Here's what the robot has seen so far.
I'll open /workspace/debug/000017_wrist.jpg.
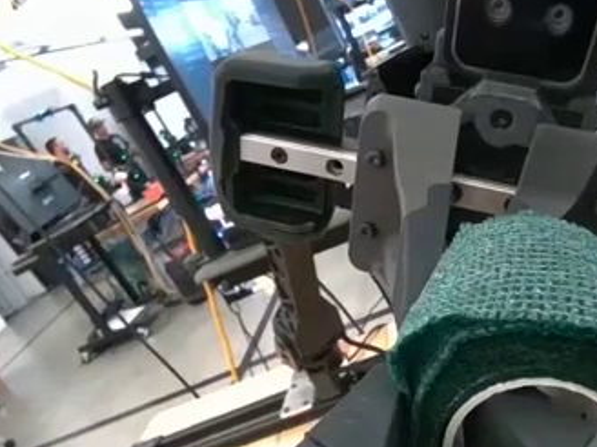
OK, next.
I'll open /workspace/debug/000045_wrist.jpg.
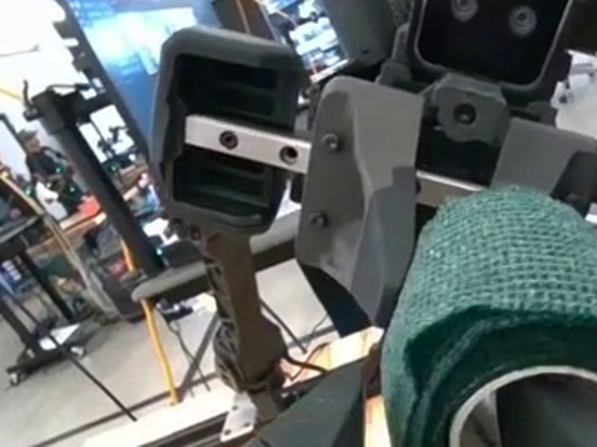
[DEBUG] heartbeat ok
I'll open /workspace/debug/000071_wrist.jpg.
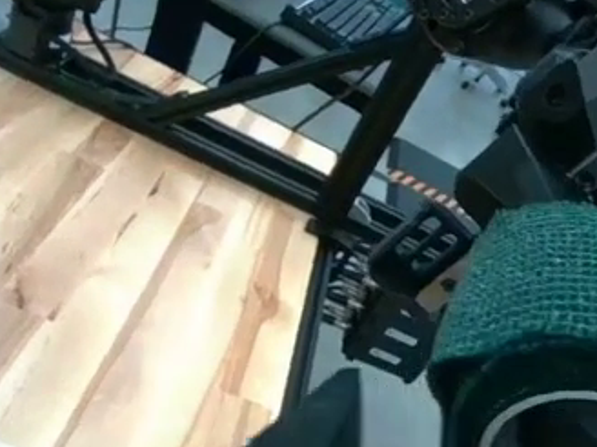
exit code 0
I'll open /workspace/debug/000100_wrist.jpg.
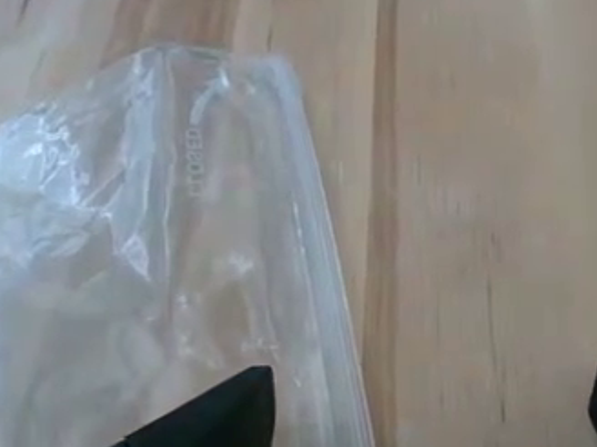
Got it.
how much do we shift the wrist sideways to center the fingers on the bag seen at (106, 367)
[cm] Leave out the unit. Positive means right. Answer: -7.4
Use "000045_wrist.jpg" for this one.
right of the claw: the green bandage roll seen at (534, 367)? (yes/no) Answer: yes
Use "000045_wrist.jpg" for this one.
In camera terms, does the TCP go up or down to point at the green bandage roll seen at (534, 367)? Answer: up
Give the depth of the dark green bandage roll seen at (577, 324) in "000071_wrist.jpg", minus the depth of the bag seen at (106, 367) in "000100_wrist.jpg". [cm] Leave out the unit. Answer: -4.8
